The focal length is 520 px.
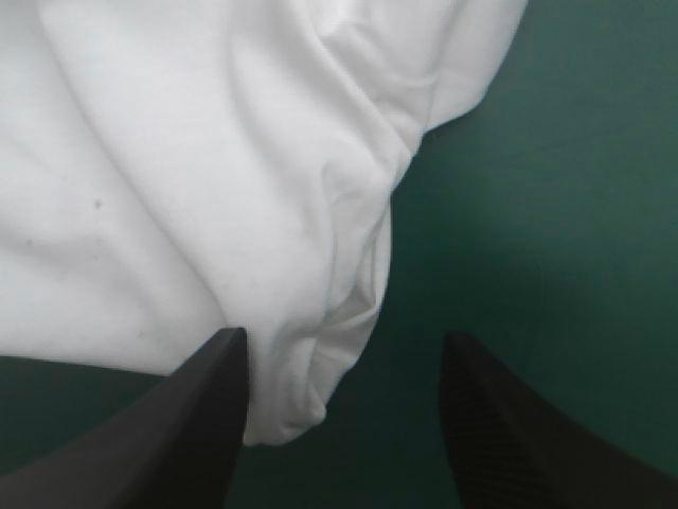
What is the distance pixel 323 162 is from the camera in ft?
0.420

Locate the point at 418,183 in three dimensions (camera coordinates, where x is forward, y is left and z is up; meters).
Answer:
(0.155, -0.024, 0.014)

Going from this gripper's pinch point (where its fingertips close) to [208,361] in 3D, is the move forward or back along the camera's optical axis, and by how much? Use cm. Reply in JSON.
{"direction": "back", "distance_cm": 2.2}

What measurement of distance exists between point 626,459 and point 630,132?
0.102m

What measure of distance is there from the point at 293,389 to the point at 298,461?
2.04 inches

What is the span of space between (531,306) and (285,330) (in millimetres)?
76

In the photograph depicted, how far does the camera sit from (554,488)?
0.064 m

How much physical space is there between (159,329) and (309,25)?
89 mm

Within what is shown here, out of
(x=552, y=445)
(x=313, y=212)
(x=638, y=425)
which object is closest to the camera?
(x=552, y=445)

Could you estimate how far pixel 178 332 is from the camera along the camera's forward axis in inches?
5.60

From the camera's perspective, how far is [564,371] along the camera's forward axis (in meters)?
0.157

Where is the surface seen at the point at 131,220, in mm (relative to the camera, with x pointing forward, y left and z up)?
(145, 57, 3)

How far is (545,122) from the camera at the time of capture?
14.8 cm

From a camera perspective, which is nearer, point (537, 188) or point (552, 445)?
point (552, 445)

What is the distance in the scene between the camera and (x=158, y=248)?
14.4 cm

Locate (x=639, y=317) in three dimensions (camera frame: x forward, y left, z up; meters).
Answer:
(0.152, -0.087, -0.025)

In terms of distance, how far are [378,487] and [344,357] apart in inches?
2.05

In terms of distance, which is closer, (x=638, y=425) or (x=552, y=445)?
(x=552, y=445)

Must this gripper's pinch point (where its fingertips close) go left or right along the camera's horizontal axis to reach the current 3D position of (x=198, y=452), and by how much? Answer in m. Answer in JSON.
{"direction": "left", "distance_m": 0.024}

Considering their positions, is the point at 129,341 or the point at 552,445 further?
the point at 129,341

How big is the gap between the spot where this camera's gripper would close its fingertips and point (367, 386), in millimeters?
48

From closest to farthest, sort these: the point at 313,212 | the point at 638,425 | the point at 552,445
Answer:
the point at 552,445
the point at 313,212
the point at 638,425

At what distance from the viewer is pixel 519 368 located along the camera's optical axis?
0.521ft

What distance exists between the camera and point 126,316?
145mm

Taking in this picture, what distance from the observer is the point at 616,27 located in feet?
0.467

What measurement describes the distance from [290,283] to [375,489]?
0.088 metres

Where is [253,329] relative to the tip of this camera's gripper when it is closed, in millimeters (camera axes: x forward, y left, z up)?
(2, 21, 9)
